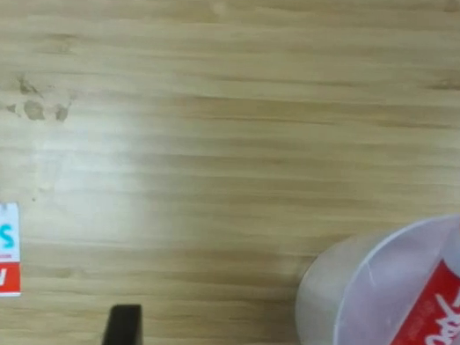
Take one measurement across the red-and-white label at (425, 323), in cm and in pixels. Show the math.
Actual size ≈ 1.5 cm
Edge pixels: (409, 312), (452, 341)
Size in pixels = √((452 - 409)² + (341 - 312)²) = 52 px
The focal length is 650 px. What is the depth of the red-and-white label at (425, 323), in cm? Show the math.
Distance from the camera = focal length · actual size / size in pixels = 650 · 1.5 / 52 = 18.8 cm
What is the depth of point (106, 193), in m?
0.27
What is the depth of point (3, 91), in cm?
26.4
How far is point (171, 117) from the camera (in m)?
0.27
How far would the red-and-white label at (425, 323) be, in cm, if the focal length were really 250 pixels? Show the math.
Distance from the camera = focal length · actual size / size in pixels = 250 · 1.5 / 52 = 7.2 cm
